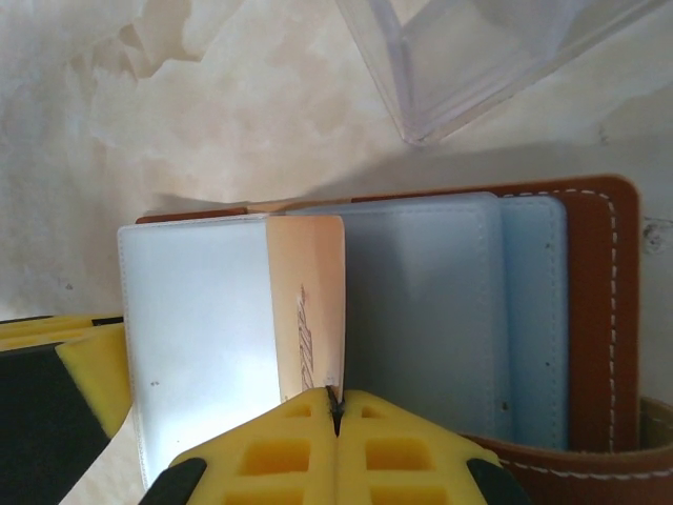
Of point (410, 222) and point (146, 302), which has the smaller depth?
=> point (410, 222)
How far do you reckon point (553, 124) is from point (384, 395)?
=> approximately 7.2 cm
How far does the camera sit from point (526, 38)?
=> approximately 8.6 cm
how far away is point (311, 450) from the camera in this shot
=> approximately 6.6 cm
